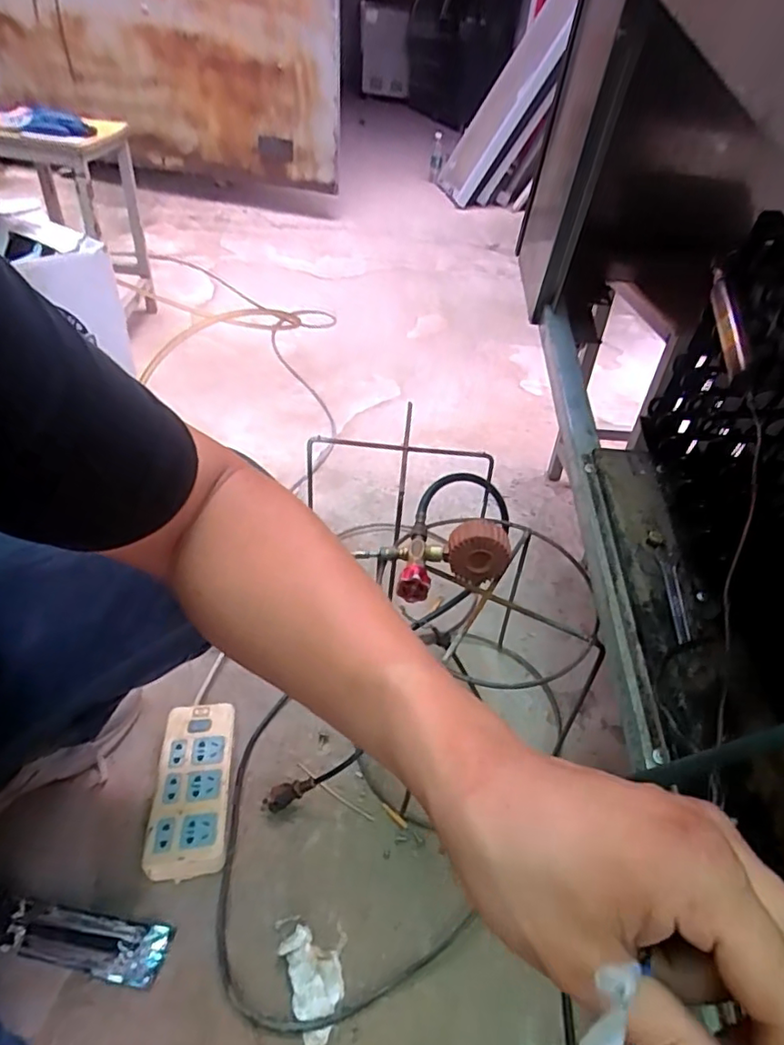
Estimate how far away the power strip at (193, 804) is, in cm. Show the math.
Opposite edges: (195, 705), (182, 881)
Real span ≈ 19.9 cm
Span in pixels = sqrt((195 - 182)^2 + (881 - 705)^2) = 176 px
Focal length ≈ 570 px
Distance = focal length * real span / span in pixels = 570 * 19.9 / 176 = 64.4 cm
